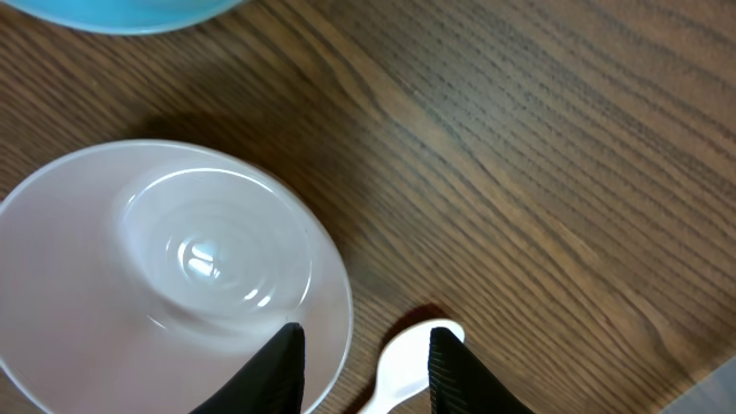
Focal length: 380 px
<question>To put the white bowl at (x=127, y=340) dead centre, is aiming the camera a bit more to the right the correct fix?</question>
<answer>no</answer>
<question>The white bowl at (x=127, y=340) would vanish from the frame earliest under a pan in which direction, right or left?</question>
<answer>right</answer>
